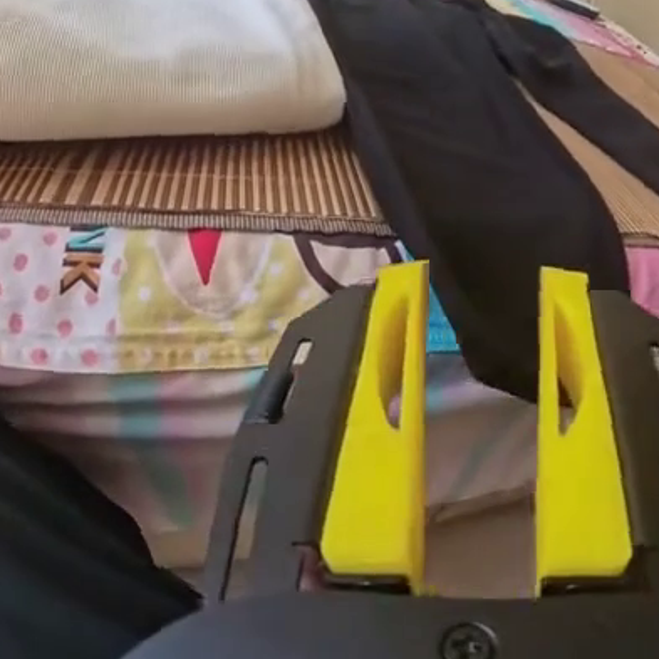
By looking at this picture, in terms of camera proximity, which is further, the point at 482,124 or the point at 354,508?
the point at 482,124

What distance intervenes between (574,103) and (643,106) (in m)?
0.318

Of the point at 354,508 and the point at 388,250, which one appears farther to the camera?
the point at 388,250

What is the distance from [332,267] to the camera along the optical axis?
1.020 feet

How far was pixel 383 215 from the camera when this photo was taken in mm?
339

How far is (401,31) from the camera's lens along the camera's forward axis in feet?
2.079

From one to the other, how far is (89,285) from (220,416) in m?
0.119

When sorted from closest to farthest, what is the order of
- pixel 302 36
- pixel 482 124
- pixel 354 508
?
1. pixel 354 508
2. pixel 302 36
3. pixel 482 124

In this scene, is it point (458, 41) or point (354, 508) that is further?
point (458, 41)

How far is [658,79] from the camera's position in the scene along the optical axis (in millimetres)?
958

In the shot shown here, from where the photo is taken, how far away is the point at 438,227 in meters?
0.335

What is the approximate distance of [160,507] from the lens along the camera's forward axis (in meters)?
0.463

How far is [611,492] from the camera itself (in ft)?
0.205

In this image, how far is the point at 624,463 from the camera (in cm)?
6.5

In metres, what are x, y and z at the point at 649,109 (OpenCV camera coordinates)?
(0.638, -0.458, 0.747)

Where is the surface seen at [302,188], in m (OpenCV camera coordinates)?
(-0.023, -0.102, 0.346)

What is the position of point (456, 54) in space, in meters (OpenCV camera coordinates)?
(0.163, -0.396, 0.591)

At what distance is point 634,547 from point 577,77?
34.58 inches

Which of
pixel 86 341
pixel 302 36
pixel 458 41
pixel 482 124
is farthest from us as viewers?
pixel 458 41

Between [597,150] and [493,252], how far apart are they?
0.349 meters

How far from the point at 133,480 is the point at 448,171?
0.391 metres

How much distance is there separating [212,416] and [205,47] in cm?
26.2

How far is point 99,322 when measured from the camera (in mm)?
277
